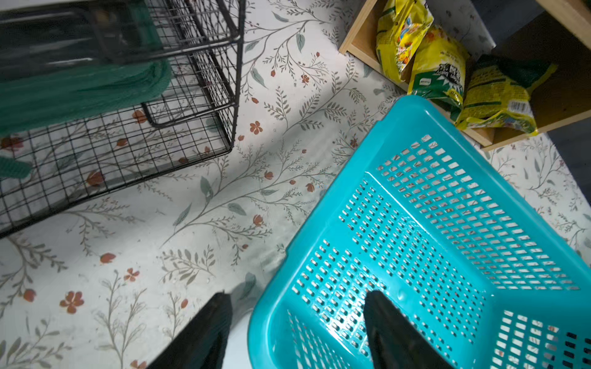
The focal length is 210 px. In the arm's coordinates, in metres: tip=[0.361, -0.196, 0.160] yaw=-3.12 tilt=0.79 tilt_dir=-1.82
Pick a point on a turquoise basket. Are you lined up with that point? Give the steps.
Turquoise basket: at (421, 228)
Spot straight below the gripper: (280, 288)
Offset right in the picture ≈ 0.226 m
Offset up in the picture ≈ 0.048 m
Picture right, in the arm's axes = (cos(yaw), sin(yaw)) = (cos(-3.12), sin(-3.12)) = (-1.000, -0.022)
Picture up, in the arm's axes = (-sin(yaw), cos(yaw)) = (0.022, -1.000)
Move = offset right * picture right + offset up * picture up = 0.226 * (-1.000, -0.022) + 0.048 * (0.022, -1.000) = (-0.225, -0.053) m
Target = tip + move = (0.361, -0.196) + (-0.225, -0.053) = (0.136, -0.249) m
Length of the move = sqrt((-0.225)^2 + (-0.053)^2) = 0.231 m
Lined up (within 0.02 m)? 0.231 >= 0.02, so no
